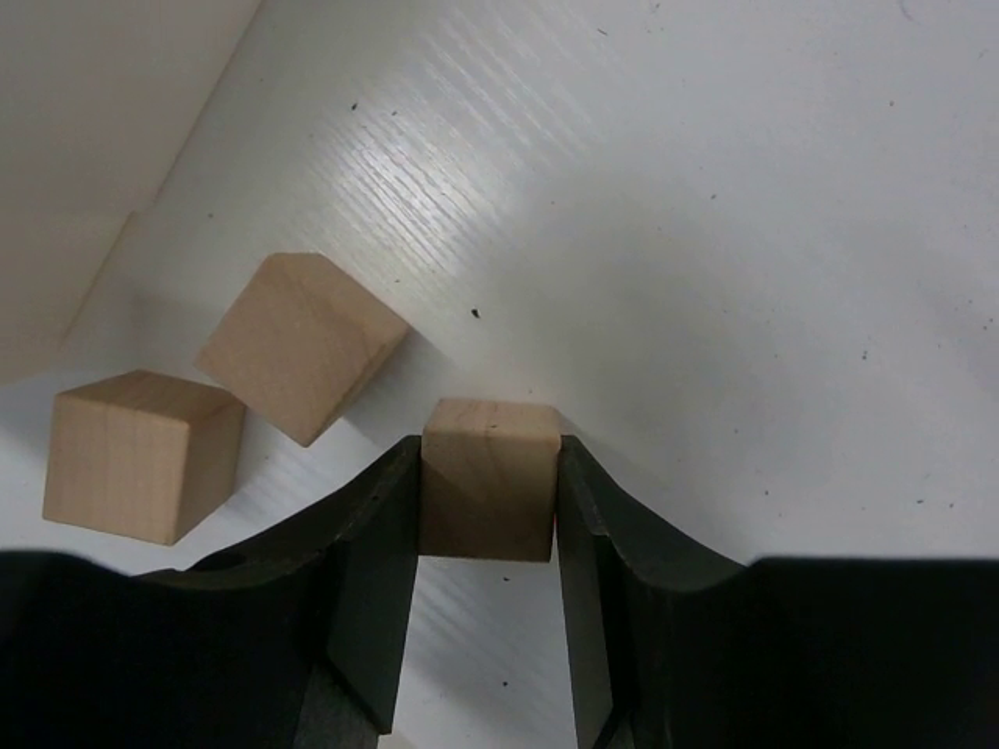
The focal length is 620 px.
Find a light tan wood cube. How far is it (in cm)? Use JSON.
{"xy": [144, 451], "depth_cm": 13.0}
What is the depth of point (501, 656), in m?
0.170
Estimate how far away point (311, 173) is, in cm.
14.6
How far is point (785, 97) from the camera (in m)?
0.143
